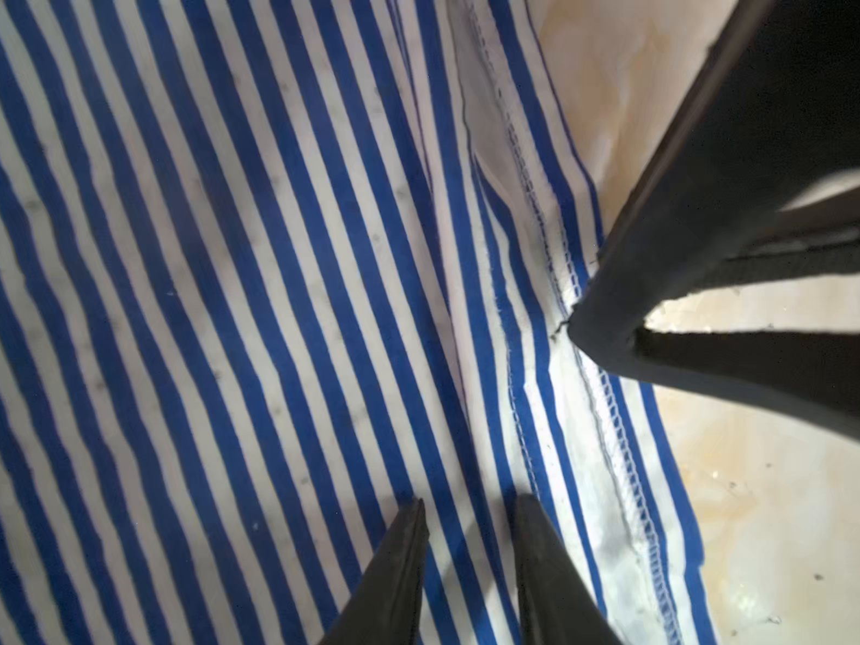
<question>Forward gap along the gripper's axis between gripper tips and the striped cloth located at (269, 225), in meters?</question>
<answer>roughly 0.029m</answer>
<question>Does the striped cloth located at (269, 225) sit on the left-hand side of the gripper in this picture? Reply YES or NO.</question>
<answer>YES</answer>
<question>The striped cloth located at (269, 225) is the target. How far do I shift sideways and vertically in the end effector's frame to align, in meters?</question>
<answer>left 0.048m, up 0.066m</answer>
